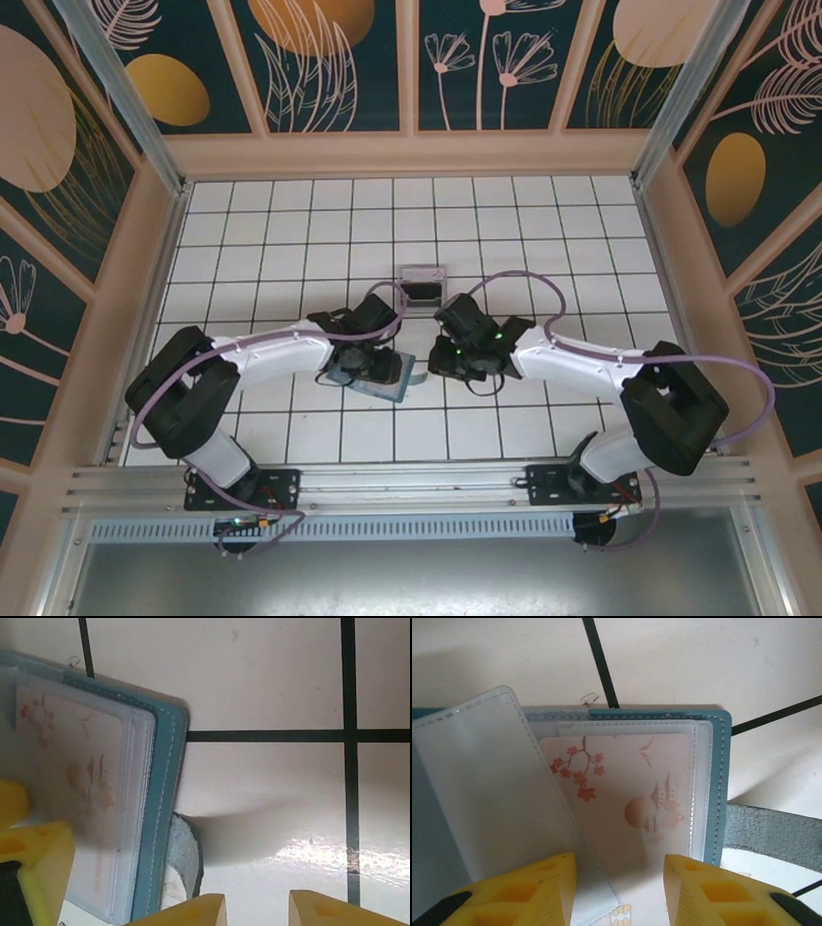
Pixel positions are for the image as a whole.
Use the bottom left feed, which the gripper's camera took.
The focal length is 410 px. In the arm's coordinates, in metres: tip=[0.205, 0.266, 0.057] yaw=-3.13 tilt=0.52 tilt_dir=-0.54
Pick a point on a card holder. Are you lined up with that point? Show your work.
Card holder: pixel (169, 801)
Where the gripper would land: (318, 842)
Offset right in the picture ~ -0.055 m
Offset up in the picture ~ 0.009 m
Picture right, in the arm's axes = (cos(yaw), sin(yaw)) = (cos(-3.13), sin(-3.13)) = (-1.000, -0.012)
Picture up, in the arm's axes = (-sin(yaw), cos(yaw)) = (0.012, -1.000)
Move = offset right * picture right + offset up * picture up = -0.055 * (-1.000, -0.012) + 0.009 * (0.012, -1.000) = (0.055, -0.008) m
New position = tip + move = (0.205, 0.266) + (0.055, -0.008) = (0.260, 0.258) m
Length of the move = sqrt(0.055**2 + (-0.008)**2) = 0.056 m
Lined up (within 0.02 m)? 0.056 >= 0.02, so no
